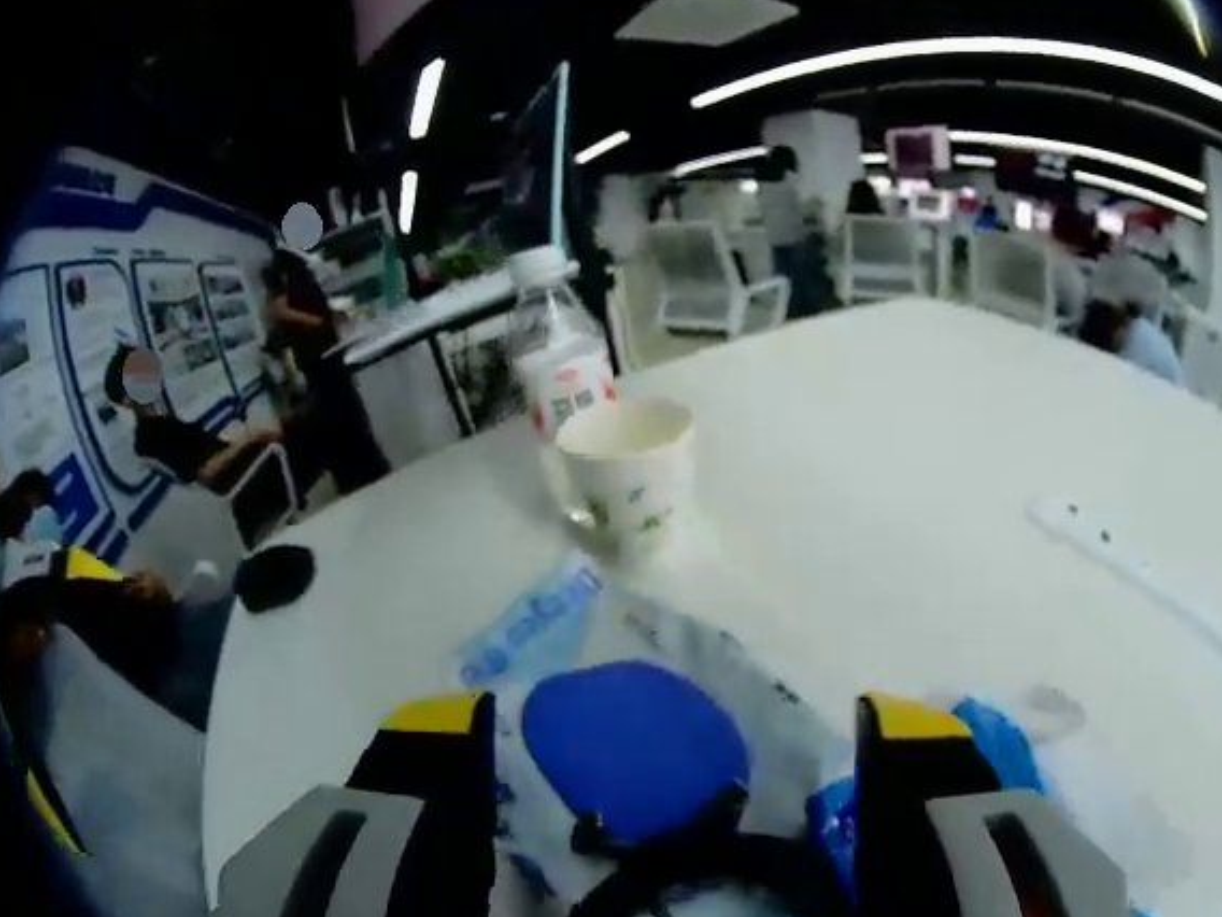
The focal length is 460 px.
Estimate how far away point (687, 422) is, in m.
0.231
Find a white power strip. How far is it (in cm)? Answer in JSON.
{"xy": [1061, 511], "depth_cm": 23.2}
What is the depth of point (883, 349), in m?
0.519
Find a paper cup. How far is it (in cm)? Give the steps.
Location: (631, 427)
Opposite edges: (613, 400), (663, 542)
Size in the image = √((663 − 613)² + (542 − 400)²) = 151 px
True size ≈ 8.7 cm
Depth = focal length × true size / size in the image = 460 × 8.7 / 151 = 26.5 cm
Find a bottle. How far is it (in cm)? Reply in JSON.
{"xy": [558, 351], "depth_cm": 24.1}
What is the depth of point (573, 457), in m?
0.219
